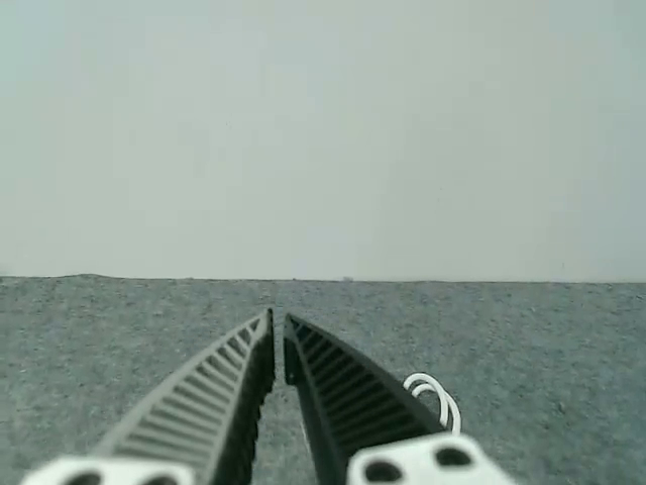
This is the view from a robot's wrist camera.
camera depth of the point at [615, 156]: 0.544 m
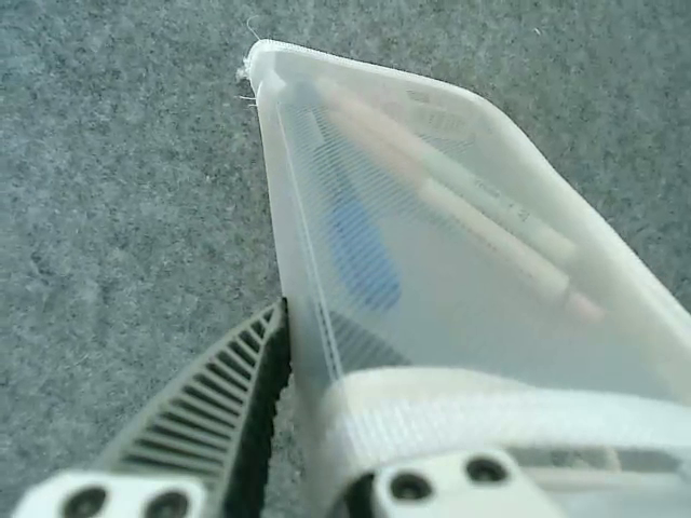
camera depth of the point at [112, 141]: 0.217 m
